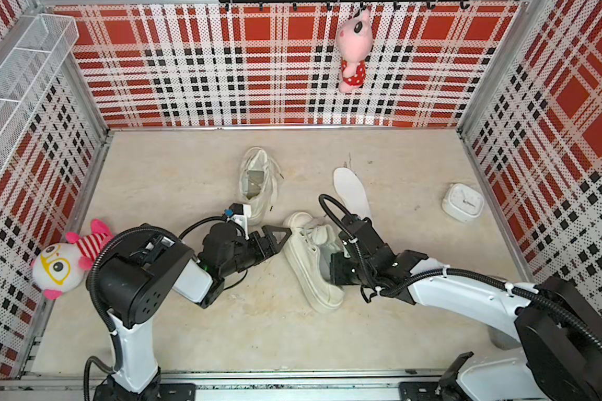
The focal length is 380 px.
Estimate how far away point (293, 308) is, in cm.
87.1
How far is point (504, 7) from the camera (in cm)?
96.4
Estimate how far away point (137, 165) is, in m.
1.160
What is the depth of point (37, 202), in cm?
94.6
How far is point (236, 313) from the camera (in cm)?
87.0
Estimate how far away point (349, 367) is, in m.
0.797
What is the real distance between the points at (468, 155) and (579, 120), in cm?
42.0
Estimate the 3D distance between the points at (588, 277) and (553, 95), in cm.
40.8
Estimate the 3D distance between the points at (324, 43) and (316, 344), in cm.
76.2
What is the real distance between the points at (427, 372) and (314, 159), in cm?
60.9
